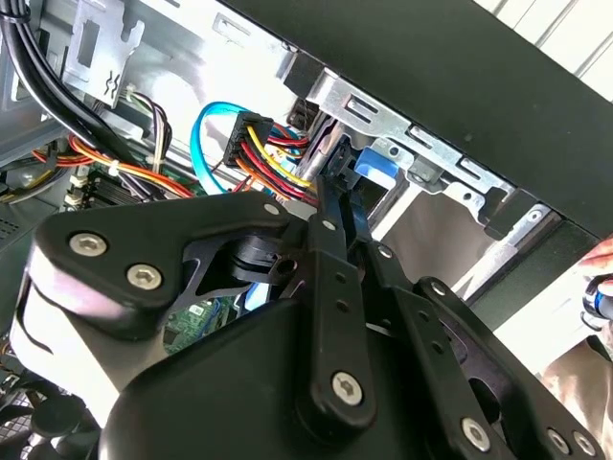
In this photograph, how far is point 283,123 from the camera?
296 millimetres

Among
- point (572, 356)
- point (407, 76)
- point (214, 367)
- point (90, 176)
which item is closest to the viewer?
point (214, 367)

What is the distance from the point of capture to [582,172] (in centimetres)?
12.7

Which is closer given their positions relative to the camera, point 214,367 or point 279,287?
point 214,367

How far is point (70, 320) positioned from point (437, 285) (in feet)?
0.331

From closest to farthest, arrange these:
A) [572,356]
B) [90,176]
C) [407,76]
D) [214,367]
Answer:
[214,367] → [407,76] → [90,176] → [572,356]

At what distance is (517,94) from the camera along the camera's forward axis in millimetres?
116

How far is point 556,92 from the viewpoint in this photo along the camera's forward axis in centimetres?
11.5

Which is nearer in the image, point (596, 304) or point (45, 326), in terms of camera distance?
point (45, 326)

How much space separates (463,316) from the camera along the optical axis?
109 mm

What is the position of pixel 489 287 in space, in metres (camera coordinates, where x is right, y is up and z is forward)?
(0.077, -0.025, 0.157)

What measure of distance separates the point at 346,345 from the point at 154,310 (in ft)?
0.119

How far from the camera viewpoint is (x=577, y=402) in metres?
0.373

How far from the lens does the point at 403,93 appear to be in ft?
0.386

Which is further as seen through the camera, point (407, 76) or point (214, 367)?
point (407, 76)

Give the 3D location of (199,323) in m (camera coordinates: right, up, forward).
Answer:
(-0.112, -0.101, 0.399)

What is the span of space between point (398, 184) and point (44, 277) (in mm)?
127

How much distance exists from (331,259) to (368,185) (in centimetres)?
6.7

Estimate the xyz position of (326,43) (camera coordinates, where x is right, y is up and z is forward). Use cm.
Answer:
(0.6, 5.5, 11.2)

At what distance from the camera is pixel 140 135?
30.4 centimetres

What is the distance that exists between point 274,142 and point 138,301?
0.465 feet

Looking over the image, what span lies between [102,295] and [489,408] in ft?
0.306

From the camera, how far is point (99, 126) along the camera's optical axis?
210mm
